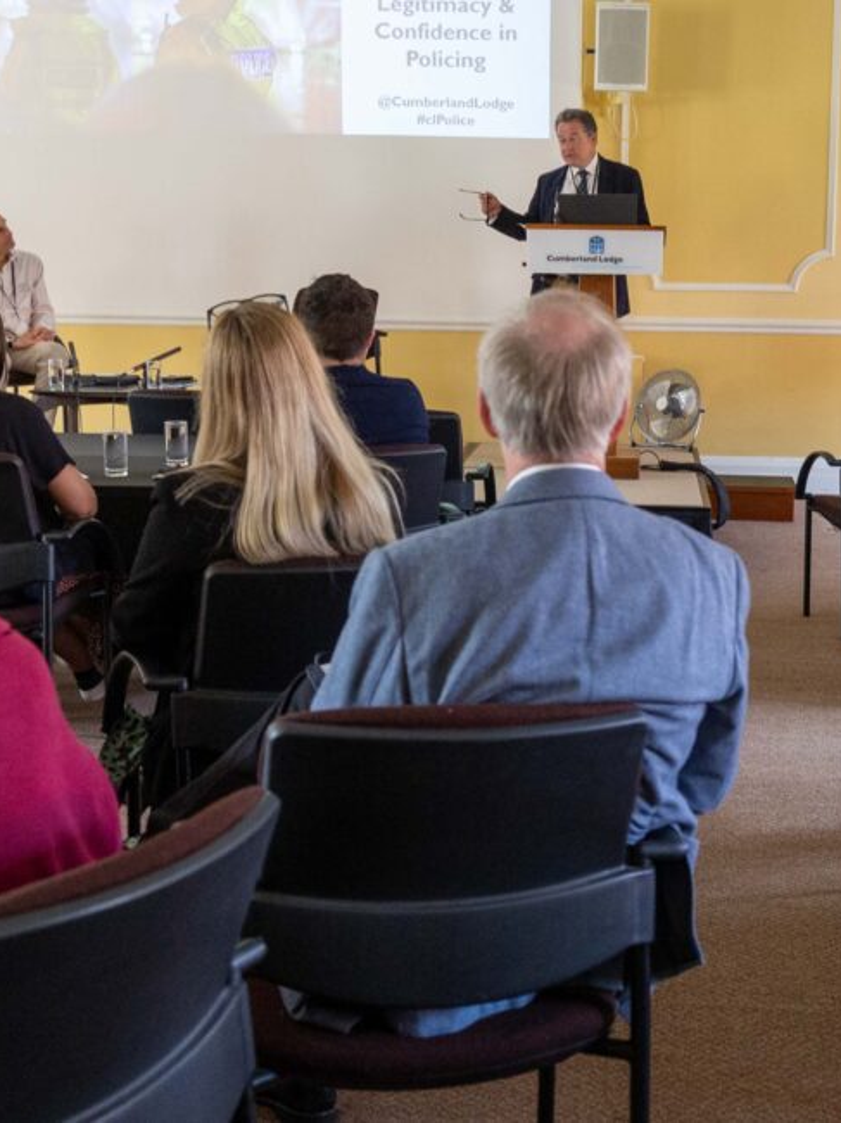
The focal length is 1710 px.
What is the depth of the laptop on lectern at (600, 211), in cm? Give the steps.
Opposite edges: (556, 209), (644, 209)
True span ≈ 35.6 cm
Span in pixels = 644 - 556 = 88 px
Depth = focal length × true span / span in pixels = 1710 × 35.6 / 88 = 691.8 cm
